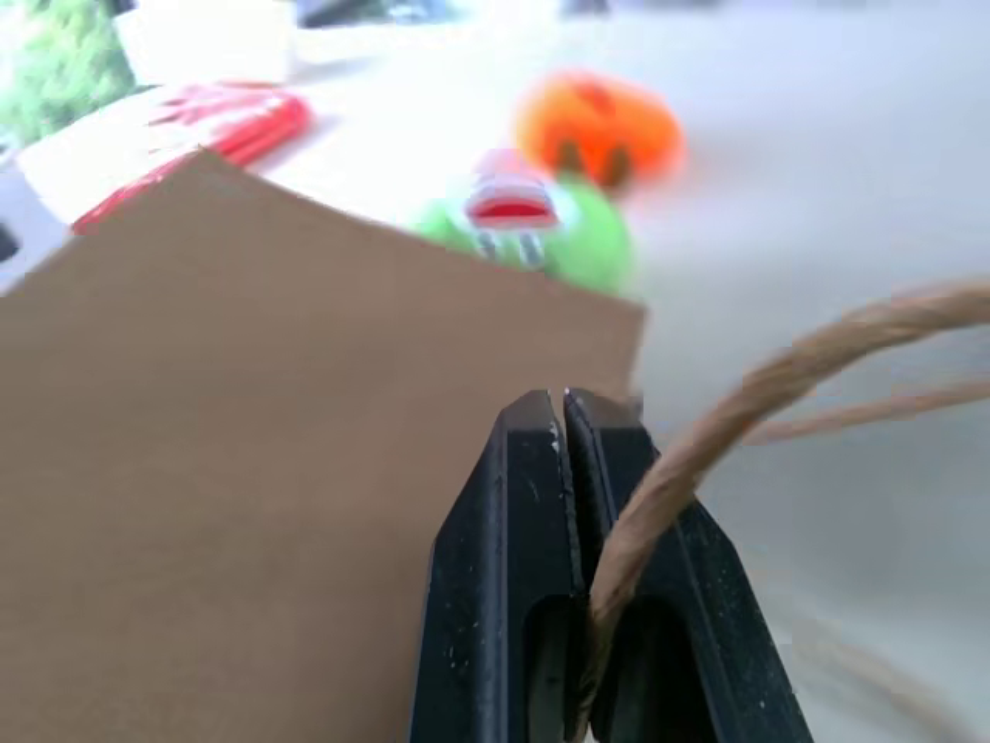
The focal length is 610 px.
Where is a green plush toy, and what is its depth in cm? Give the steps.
Position in the image: (523, 220)
Edge pixels: (457, 193), (630, 246)
Span in pixels = √((630 - 457)² + (246 - 193)²) = 181 px
Actual span ≈ 7.8 cm
Distance from the camera = focal length · actual span / span in pixels = 610 · 7.8 / 181 = 26.3 cm
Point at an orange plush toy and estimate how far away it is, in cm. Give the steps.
Position in the image: (590, 124)
Edge pixels: (523, 107), (680, 156)
Span in pixels = √((680 - 523)² + (156 - 107)²) = 164 px
Actual span ≈ 9.1 cm
Distance from the camera = focal length · actual span / span in pixels = 610 · 9.1 / 164 = 33.8 cm
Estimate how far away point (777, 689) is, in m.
0.054
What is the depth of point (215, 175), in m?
0.178
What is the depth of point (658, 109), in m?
0.333
